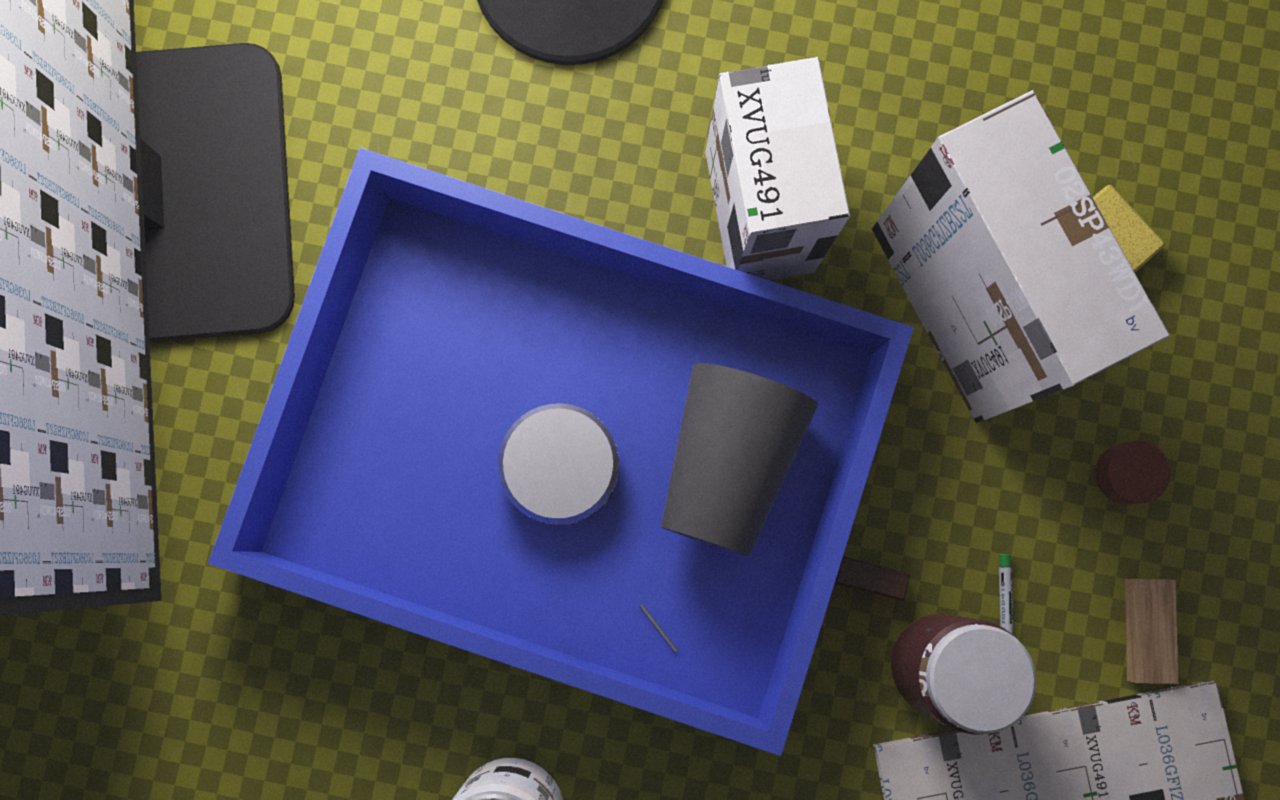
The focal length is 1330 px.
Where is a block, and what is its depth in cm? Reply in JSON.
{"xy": [1151, 631], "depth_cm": 94.3}
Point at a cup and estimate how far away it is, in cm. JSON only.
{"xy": [733, 455], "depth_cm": 88.5}
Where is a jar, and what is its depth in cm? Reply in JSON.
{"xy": [964, 673], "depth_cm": 83.7}
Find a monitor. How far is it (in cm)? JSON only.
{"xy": [97, 278], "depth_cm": 81.7}
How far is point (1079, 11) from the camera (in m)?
1.01
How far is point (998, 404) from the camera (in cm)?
90.5
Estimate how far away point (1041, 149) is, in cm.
77.5
